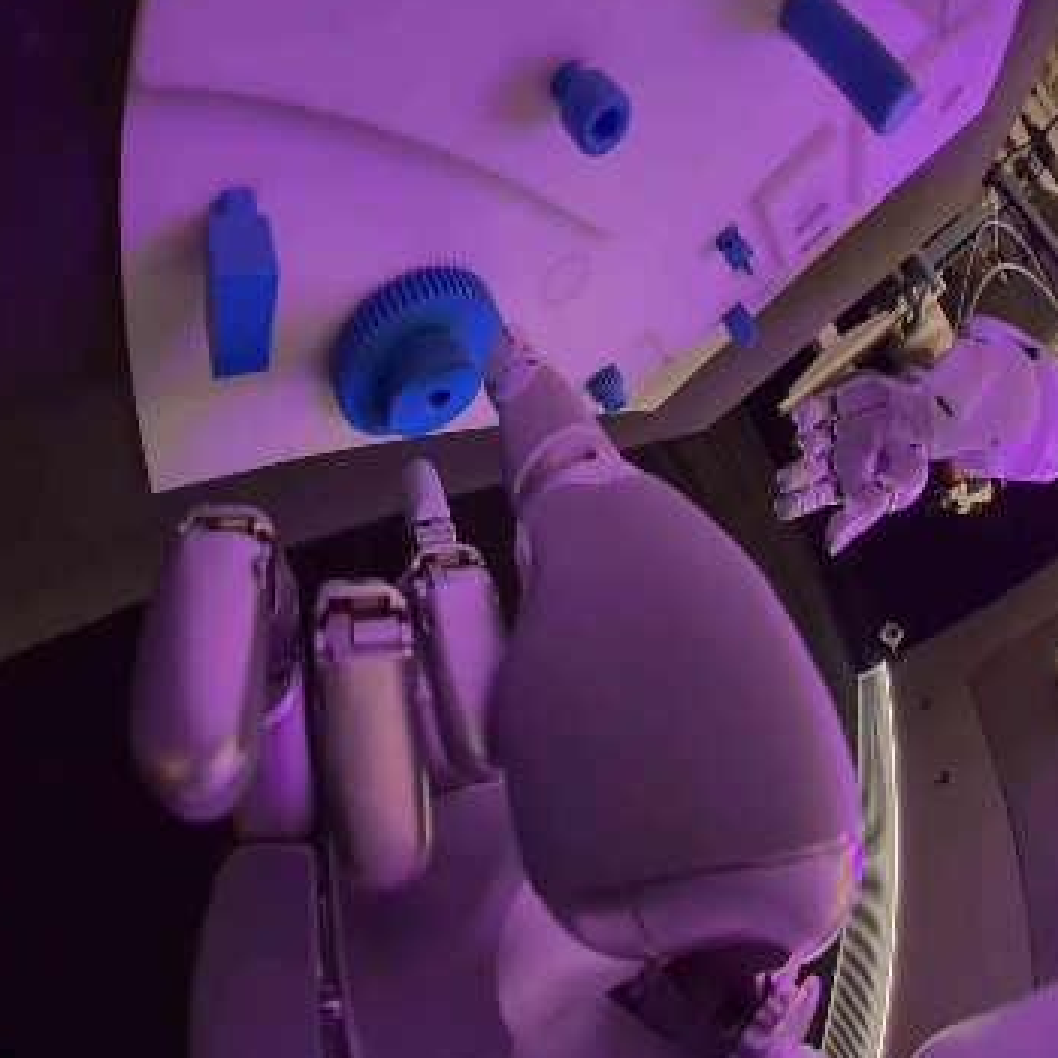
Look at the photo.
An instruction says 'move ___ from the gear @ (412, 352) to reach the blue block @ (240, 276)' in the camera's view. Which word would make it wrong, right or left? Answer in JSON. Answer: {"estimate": "right"}
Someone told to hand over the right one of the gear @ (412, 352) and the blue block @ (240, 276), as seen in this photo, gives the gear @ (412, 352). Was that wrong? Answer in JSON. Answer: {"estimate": "no"}
